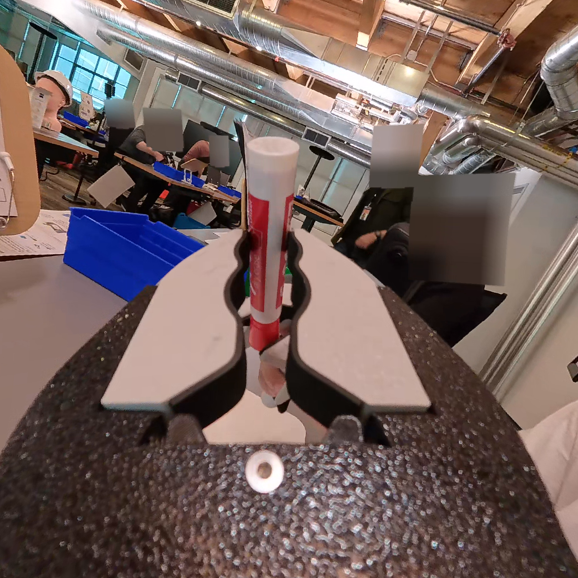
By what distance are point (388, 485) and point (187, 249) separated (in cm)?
68.7

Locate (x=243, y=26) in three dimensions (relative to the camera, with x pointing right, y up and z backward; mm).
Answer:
(-535, 2998, -3215)

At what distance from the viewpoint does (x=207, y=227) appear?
4367 mm

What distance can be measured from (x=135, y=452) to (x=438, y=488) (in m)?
0.05

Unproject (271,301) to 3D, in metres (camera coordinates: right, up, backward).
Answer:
(-0.010, -0.005, -0.155)

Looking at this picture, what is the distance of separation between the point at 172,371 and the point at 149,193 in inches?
161.29

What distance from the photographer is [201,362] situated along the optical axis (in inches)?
2.81

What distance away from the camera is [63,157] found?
1.83 metres

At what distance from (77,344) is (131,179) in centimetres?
339.4

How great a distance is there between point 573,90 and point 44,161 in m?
3.84

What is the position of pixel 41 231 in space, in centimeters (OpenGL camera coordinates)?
(-51.2, 11.9, -59.0)

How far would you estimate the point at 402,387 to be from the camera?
2.76 inches

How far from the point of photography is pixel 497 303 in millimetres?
1139

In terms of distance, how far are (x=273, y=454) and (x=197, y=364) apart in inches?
1.04

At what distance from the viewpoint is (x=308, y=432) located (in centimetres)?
44.0

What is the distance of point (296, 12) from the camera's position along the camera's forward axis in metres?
3.55

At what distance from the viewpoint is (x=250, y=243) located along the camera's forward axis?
13.1 centimetres

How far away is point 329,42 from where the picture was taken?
3.20 meters
